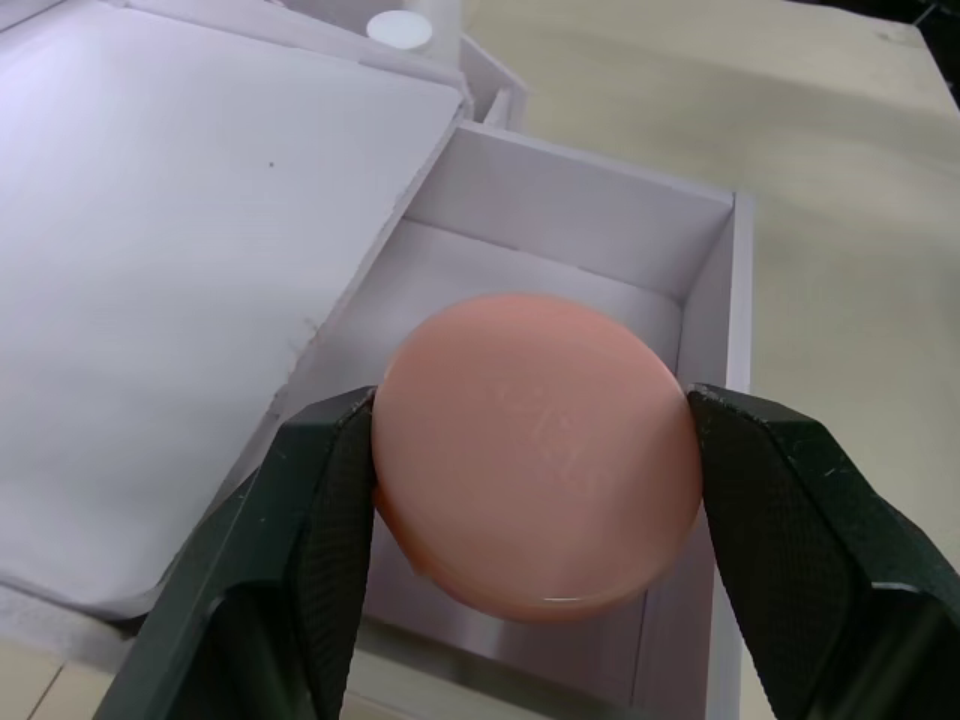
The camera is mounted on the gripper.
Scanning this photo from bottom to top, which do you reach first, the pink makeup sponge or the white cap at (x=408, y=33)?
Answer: the pink makeup sponge
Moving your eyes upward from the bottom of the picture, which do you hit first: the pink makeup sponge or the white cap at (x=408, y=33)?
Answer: the pink makeup sponge
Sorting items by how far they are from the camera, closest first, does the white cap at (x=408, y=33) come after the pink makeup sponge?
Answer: yes
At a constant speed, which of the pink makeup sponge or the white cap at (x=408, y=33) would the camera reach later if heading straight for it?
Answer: the white cap
